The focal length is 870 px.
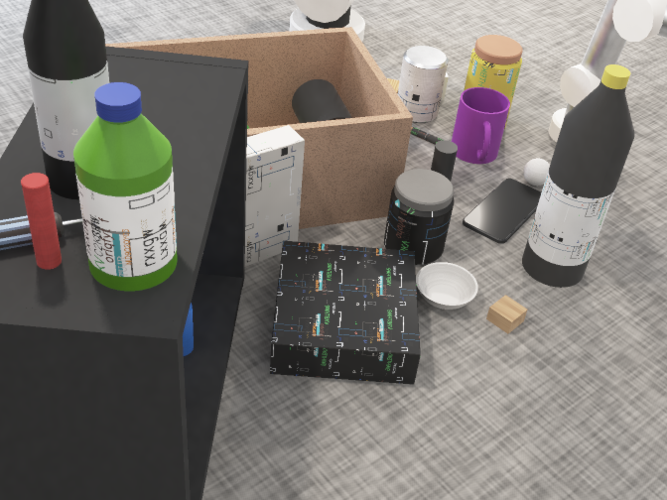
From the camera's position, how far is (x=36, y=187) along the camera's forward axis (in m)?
0.623

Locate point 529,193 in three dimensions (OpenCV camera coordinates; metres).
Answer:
(0.302, -0.086, 1.332)

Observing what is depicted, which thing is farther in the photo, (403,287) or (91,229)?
(403,287)

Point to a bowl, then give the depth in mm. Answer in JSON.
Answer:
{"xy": [446, 285], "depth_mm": 1167}

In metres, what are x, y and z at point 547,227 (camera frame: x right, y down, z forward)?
(0.282, -0.029, 1.140)

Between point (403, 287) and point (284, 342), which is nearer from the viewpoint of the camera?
point (284, 342)

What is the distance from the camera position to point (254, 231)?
44.75 inches

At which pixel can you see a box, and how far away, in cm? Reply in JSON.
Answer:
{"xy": [345, 313], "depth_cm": 104.1}

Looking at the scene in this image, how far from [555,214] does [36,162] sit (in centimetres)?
65.1

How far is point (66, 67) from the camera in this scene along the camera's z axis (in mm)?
659

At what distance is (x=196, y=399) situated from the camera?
38.30 inches

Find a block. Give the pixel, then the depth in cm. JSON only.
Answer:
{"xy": [506, 313], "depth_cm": 110.9}

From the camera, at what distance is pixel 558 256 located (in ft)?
3.784

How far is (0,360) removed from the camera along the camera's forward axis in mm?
655

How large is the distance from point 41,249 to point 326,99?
713 mm

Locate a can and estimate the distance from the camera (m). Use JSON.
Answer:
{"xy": [422, 81], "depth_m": 1.415}

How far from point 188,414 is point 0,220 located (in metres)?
0.357

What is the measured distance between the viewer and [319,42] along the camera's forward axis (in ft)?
4.376

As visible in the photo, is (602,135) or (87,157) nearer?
(87,157)

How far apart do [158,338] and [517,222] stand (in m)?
0.765

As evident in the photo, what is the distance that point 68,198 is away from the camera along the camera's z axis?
2.428ft
